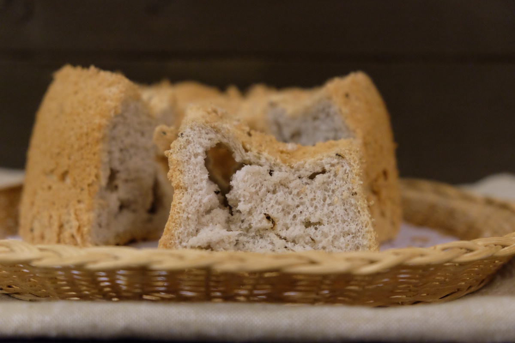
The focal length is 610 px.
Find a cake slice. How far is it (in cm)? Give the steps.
Pixel: (262, 191)
Edges: (170, 173), (369, 213)
Size in the image = sqrt((369 - 170)**2 + (213 - 173)**2) = 203 px
Real size ~ 8.3 cm
Distance from the camera = focal length * real size / size in the image = 610 * 8.3 / 203 = 24.9 cm
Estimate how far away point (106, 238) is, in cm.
29.0
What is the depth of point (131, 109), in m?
0.29
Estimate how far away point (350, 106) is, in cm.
30.8
